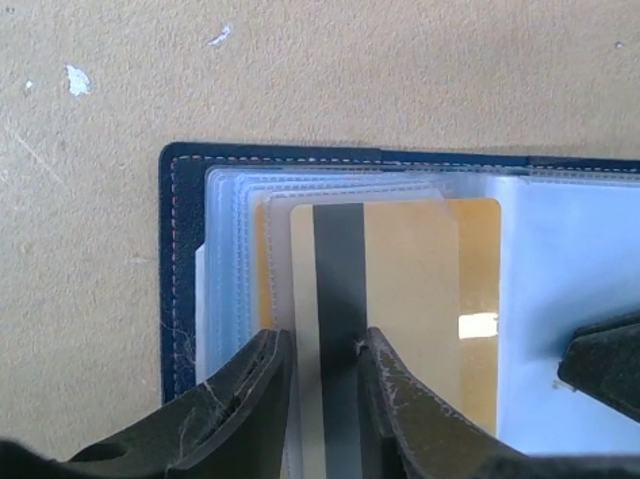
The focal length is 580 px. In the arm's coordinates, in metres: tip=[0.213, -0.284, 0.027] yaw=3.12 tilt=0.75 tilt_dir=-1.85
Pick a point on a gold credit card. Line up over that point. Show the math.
Gold credit card: at (405, 280)
Spot straight below the gripper: (317, 337)
Gap right in the picture ~ 0.023 m
Gap up in the picture ~ 0.014 m
Picture right, in the arm's axes = (cos(yaw), sin(yaw)) = (cos(3.12), sin(3.12)) = (-1.000, 0.022)
Picture up, in the arm's axes = (-sin(yaw), cos(yaw)) = (-0.022, -1.000)
Move = gap right * picture right + gap up * picture up = 0.023 * (-1.000, 0.022) + 0.014 * (-0.022, -1.000) = (-0.023, -0.013) m
Goal = tip + move = (0.213, -0.284) + (-0.023, -0.013) = (0.190, -0.297) m
Length of the move = sqrt((-0.023)**2 + (-0.013)**2) = 0.026 m
Lined up already (within 0.02 m)? 0.026 >= 0.02, so no
